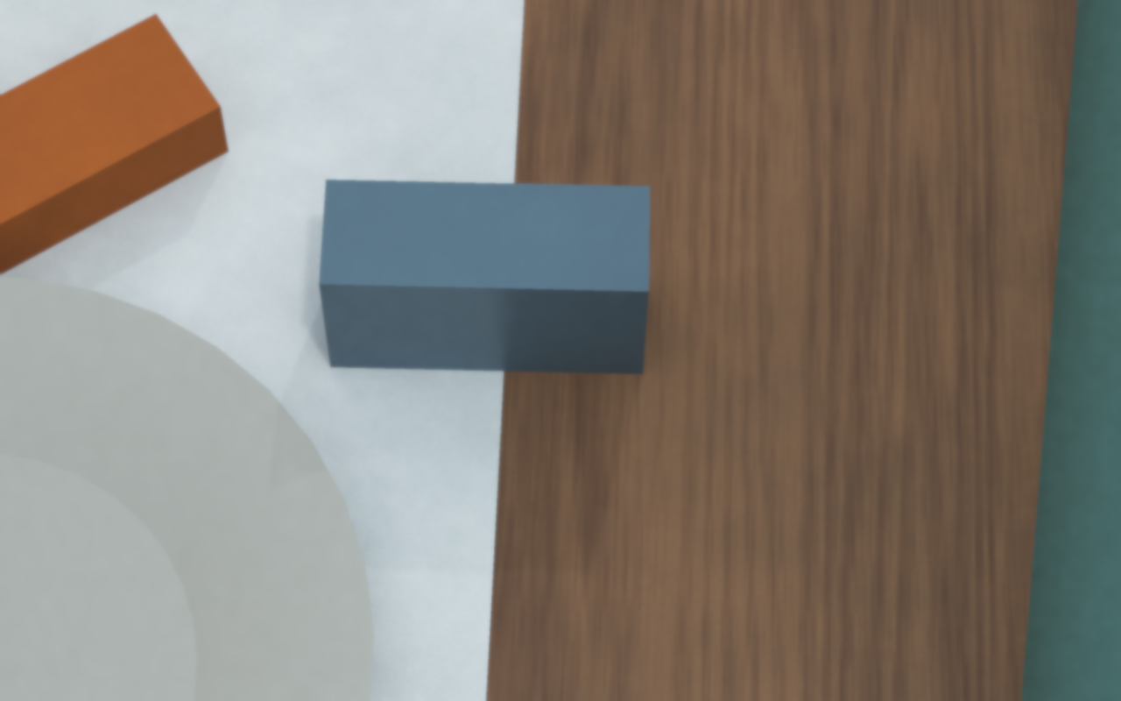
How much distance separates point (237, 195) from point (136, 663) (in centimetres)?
14.5

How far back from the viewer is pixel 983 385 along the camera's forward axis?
2.744ft

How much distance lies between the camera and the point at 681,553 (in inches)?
32.01

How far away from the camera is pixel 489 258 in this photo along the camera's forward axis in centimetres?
79.7

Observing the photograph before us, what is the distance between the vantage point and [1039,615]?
778 mm

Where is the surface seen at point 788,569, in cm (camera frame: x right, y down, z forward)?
(6.2, 5.9, 81.1)

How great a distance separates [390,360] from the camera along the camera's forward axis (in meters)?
0.83

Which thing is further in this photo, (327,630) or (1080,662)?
(327,630)

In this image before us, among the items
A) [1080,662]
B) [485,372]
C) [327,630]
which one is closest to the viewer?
[1080,662]

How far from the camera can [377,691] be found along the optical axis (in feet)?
2.61

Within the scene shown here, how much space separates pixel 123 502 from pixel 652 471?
0.14 metres

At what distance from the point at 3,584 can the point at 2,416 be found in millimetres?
48

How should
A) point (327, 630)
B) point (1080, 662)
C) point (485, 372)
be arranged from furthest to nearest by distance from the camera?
point (485, 372), point (327, 630), point (1080, 662)

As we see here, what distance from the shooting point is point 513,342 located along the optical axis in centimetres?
82.1

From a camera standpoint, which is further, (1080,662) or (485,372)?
(485,372)

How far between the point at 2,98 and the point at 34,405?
0.296 ft

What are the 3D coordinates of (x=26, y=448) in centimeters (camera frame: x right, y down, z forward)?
(-14.6, 2.7, 82.0)

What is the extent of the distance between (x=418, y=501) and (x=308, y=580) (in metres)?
0.04

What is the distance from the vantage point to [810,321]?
0.84 metres

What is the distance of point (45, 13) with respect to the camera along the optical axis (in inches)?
34.99

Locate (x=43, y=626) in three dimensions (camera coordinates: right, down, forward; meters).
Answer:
(-0.137, 0.073, 0.798)

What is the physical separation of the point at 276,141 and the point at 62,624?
0.16m
